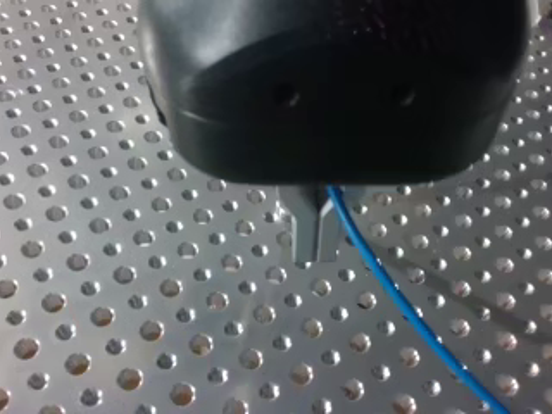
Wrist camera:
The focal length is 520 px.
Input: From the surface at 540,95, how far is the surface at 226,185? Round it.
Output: Roughly 8 inches in a straight line.
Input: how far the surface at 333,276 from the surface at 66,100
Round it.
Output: ~7 inches
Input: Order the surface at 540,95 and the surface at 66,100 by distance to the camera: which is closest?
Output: The surface at 66,100 is closer.
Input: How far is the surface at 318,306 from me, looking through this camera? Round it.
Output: 9 inches.
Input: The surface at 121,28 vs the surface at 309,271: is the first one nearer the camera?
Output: nope
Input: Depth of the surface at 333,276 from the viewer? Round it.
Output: About 9 inches.
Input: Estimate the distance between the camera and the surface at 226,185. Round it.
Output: 10 inches, roughly.
